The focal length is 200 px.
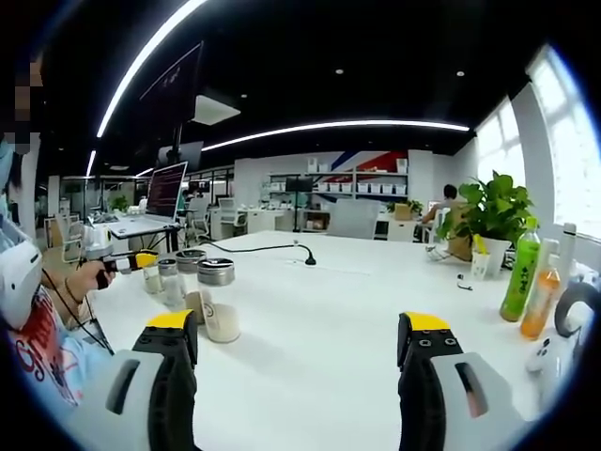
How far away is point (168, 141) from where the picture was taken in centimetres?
337.1

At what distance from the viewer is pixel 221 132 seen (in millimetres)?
3953

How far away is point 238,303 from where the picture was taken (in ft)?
1.211

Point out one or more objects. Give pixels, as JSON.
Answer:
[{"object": "green bottle", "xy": [519, 271]}]

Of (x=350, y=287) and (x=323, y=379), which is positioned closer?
(x=323, y=379)

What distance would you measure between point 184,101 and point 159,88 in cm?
31.8

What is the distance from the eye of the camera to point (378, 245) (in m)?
0.982

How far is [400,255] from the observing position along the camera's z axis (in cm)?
77.4

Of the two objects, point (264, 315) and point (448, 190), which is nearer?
point (264, 315)

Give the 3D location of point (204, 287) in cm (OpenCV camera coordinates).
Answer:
(-12.4, 8.3, 23.1)

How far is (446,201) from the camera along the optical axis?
209.9 cm

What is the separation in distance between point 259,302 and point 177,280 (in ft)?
0.574

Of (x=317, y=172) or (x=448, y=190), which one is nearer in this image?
(x=448, y=190)

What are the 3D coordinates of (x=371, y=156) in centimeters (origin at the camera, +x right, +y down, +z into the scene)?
(192.2, -181.9, 479.3)

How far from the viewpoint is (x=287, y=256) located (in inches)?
29.11

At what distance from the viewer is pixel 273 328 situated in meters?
0.295

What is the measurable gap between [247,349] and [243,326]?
0.062 m

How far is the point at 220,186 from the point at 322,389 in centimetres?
593.2
